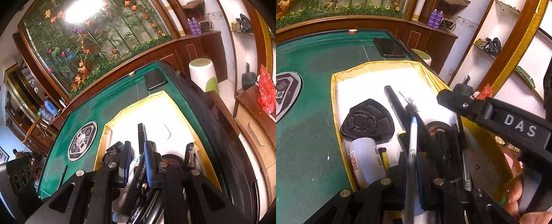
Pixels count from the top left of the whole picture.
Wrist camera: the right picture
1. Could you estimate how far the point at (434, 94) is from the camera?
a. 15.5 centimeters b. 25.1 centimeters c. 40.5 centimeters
b. 25.1 centimeters
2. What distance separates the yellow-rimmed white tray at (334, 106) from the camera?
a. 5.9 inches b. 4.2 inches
a. 5.9 inches
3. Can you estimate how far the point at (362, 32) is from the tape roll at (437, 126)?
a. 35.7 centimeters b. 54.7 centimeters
b. 54.7 centimeters
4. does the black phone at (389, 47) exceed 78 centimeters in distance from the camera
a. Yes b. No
b. No
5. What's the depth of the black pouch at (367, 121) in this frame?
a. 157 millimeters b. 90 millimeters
a. 157 millimeters
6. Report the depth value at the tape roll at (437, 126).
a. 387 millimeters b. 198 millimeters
b. 198 millimeters
